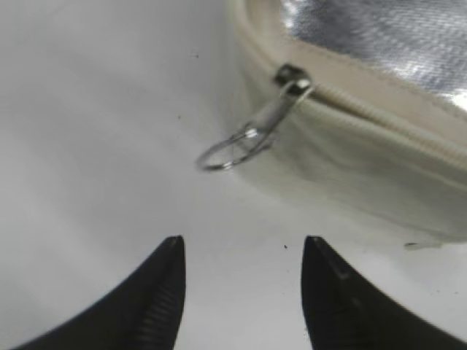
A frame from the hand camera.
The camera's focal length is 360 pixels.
From the lens, the zipper track at pixel column 380, row 120 is about 10.8 cm away.
The off-center distance of the zipper track at pixel column 380, row 120 from the gripper centerline is 4.1 cm right.
